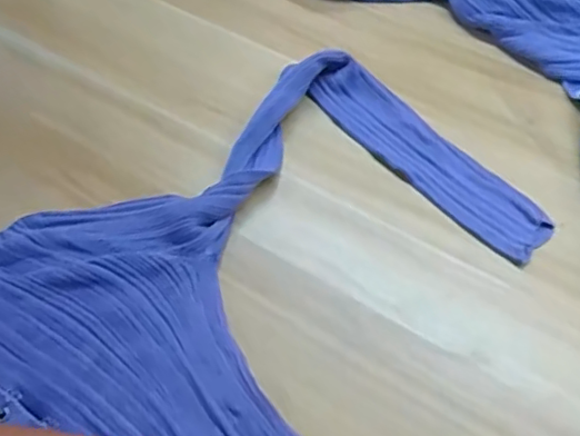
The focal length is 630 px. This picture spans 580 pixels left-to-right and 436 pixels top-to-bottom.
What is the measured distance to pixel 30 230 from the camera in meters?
0.542

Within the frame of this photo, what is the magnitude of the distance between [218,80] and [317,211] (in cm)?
18.6

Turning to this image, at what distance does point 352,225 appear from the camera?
57.3cm

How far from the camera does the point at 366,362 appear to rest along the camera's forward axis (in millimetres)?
501

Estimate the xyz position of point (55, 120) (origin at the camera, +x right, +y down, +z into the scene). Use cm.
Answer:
(-23.2, -9.8, 62.3)

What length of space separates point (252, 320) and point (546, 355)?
225 mm

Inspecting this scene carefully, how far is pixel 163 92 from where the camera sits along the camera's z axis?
25.81 inches

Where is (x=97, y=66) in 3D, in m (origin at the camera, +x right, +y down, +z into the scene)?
(-0.212, -0.168, 0.684)

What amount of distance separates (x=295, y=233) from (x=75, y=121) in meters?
0.251

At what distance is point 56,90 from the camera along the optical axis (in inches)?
25.50

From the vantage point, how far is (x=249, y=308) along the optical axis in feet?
1.720

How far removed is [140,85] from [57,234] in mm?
202

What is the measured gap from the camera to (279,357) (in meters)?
0.500

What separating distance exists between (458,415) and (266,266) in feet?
0.608

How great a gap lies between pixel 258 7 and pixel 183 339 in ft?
1.305

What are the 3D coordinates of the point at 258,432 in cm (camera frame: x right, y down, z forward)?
(-2.1, 14.0, 45.9)

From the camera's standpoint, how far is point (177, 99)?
2.119 feet

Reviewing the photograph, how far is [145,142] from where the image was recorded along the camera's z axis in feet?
2.032
